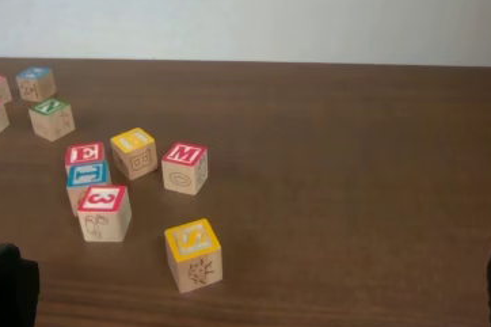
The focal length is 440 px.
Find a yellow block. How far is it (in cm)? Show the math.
Position in the image: (191, 239)
Endpoints: (171, 246), (213, 233)
Size in pixels = √((213 - 171)² + (246 - 233)²) = 44 px
True size ≈ 2.8 cm
Distance = focal length · true size / size in pixels = 440 · 2.8 / 44 = 28.0 cm
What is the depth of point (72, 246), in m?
0.33
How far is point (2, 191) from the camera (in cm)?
38.4
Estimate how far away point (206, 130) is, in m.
0.47
